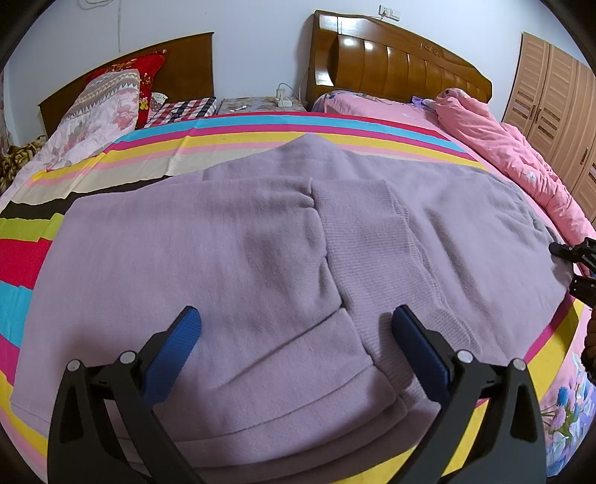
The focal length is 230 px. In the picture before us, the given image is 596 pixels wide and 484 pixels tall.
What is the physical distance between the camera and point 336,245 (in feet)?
0.426

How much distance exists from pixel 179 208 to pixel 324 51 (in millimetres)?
1450

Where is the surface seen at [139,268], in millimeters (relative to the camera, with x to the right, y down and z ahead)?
(-101, 15, 122)

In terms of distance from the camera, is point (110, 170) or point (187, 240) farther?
point (110, 170)

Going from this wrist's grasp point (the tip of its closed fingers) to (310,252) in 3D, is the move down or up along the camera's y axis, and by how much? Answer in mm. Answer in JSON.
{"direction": "up", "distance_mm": 31}

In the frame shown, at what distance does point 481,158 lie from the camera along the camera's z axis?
708 millimetres

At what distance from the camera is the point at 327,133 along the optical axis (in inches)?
13.36

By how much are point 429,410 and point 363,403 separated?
3.6 cm

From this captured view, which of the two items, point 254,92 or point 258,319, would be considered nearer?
point 258,319

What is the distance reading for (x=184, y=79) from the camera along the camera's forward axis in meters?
1.011

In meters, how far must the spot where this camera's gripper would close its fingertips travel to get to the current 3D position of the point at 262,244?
0.040

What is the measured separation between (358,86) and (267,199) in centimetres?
143.5

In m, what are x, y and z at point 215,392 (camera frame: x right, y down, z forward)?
(-0.037, 0.067, 0.084)

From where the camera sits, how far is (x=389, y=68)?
1.070 m

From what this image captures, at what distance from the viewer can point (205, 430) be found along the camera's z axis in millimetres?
71

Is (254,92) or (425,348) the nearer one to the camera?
(425,348)

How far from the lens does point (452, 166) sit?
0.872ft

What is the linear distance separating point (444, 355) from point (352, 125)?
42.6cm

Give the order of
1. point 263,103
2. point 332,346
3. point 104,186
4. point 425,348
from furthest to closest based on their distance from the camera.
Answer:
point 263,103
point 104,186
point 332,346
point 425,348

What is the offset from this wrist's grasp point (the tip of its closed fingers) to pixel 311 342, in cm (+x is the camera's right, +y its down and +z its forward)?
(0.7, 1.0, -3.0)

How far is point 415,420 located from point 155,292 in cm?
15.5

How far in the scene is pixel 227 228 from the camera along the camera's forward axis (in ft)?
0.464

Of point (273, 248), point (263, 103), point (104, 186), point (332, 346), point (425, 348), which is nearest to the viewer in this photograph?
point (425, 348)

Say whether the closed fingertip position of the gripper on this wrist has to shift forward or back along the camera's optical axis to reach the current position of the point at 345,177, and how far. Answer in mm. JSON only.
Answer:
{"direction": "forward", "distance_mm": 71}

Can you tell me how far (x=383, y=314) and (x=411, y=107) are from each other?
4.954 ft

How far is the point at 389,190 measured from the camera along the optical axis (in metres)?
0.159

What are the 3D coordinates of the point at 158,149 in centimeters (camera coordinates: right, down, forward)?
(-20.6, -14.3, 27.6)
